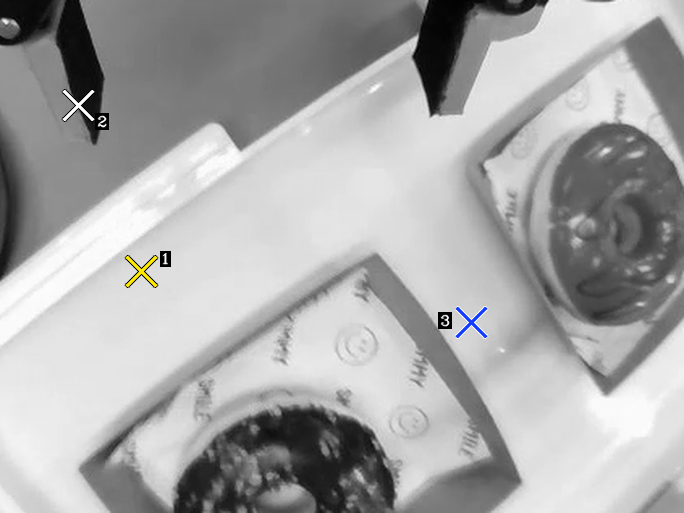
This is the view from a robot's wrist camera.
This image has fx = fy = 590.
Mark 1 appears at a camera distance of 22.8 centimetres.
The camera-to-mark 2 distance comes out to 12.1 centimetres.
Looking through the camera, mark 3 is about 26.8 centimetres away.
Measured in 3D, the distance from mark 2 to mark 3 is 20.0 centimetres.
